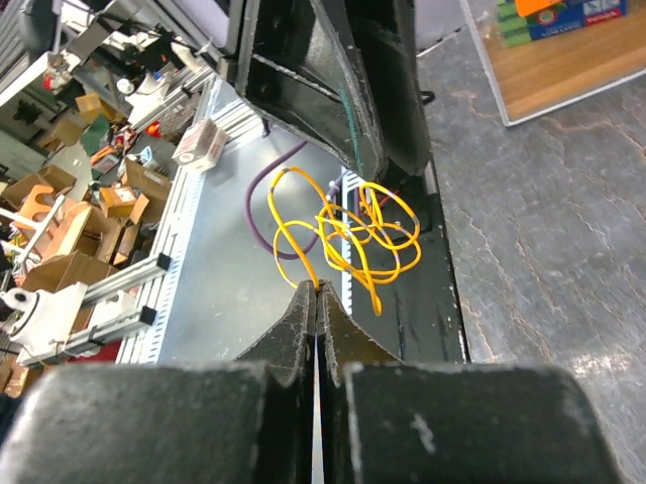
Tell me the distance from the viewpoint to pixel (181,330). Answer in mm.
Its depth is about 611 millimetres.

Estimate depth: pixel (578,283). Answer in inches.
Maybe 12.7 inches.

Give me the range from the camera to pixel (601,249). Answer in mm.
I'd estimate 325 millimetres.

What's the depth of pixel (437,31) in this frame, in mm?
Approximately 621 millimetres.

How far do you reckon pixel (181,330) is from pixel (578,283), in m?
Looks like 0.528 metres.

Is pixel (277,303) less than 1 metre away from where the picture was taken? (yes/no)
Yes.

